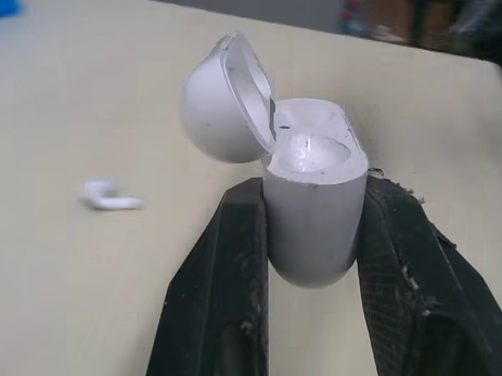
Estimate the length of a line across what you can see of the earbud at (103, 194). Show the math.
Real span ≈ 2.9 cm
Endpoints: (83, 193), (137, 197)
Span in the image = √((137 − 83)² + (197 − 193)²) = 54 px
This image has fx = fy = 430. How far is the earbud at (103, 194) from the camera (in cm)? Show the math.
Distance from the camera = focal length × real span ÷ span in the image = 430 × 2.9 ÷ 54 = 23.1 cm
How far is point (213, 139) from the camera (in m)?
0.080
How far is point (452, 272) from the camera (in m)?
0.064
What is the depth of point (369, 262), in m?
0.077
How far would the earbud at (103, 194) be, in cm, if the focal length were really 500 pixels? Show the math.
Distance from the camera = focal length × real span ÷ span in the image = 500 × 2.9 ÷ 54 = 26.9 cm
